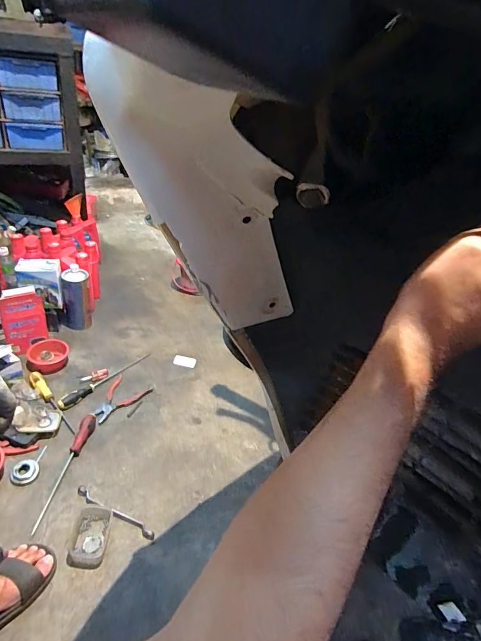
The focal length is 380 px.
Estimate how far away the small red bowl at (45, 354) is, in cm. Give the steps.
Edge pixels: (25, 355), (69, 355)
True size parallel to the image plane ≈ 13.4 cm
Size in the image = 69 − 25 = 44 px
Distance = focal length × true size ÷ size in the image = 380 × 13.4 ÷ 44 = 115.7 cm
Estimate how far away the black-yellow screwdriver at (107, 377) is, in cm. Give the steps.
Edge pixels: (62, 411), (147, 355)
True size parallel to the image plane ≈ 30.6 cm
Size in the image = √((147 − 62)² + (411 − 355)²) = 102 px
Distance = focal length × true size ÷ size in the image = 380 × 30.6 ÷ 102 = 114.0 cm
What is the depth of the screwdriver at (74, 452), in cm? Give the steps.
Edge pixels: (93, 415), (31, 537)
True size parallel to the image plane ≈ 31.7 cm
Size in the image = √((93 − 31)² + (537 − 415)²) = 137 px
Distance = focal length × true size ÷ size in the image = 380 × 31.7 ÷ 137 = 87.9 cm
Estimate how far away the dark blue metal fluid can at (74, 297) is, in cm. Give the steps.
Edge pixels: (74, 264), (79, 331)
True size parallel to the image plane ≈ 23.0 cm
Size in the image = √((79 − 74)² + (331 − 264)²) = 67 px
Distance = focal length × true size ÷ size in the image = 380 × 23.0 ÷ 67 = 130.4 cm
